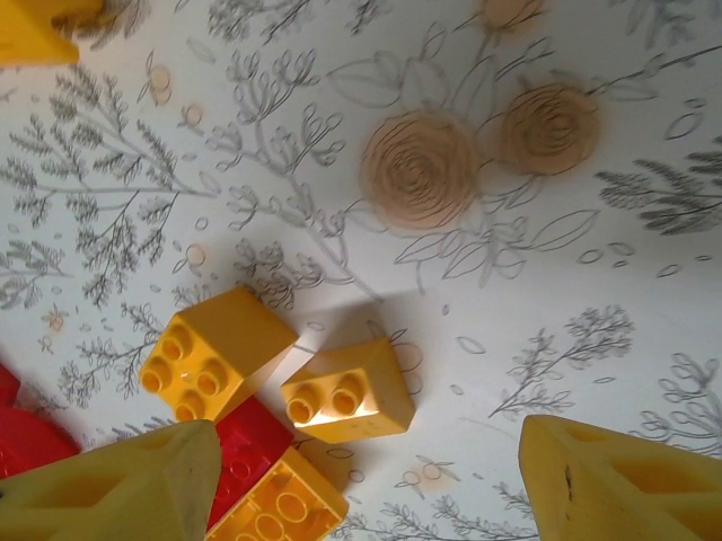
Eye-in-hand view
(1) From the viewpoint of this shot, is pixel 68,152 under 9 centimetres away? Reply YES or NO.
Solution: NO.
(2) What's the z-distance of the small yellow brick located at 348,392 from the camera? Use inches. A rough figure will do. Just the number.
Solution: 5
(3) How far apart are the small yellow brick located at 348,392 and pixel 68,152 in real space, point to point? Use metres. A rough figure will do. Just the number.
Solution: 0.16
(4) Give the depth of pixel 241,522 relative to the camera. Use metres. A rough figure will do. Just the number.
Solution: 0.17
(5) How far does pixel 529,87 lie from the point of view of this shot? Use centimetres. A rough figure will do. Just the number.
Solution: 13
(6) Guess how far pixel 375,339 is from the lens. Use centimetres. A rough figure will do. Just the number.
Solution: 16
